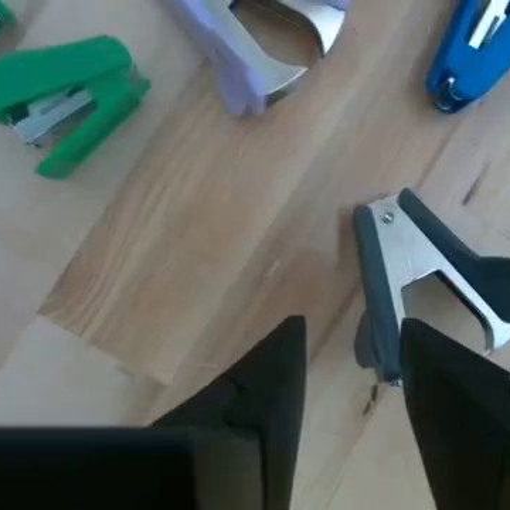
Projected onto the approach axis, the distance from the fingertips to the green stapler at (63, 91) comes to 3.0 cm.
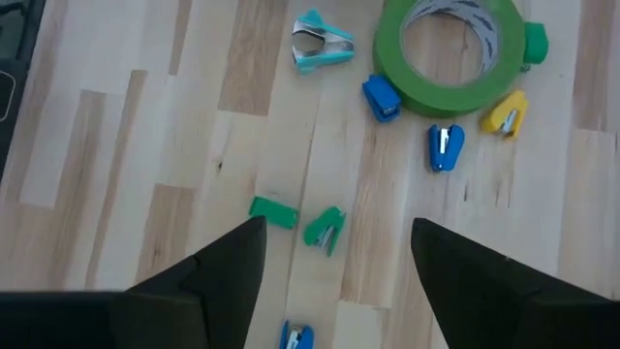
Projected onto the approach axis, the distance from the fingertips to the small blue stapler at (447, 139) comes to 15.8 cm.
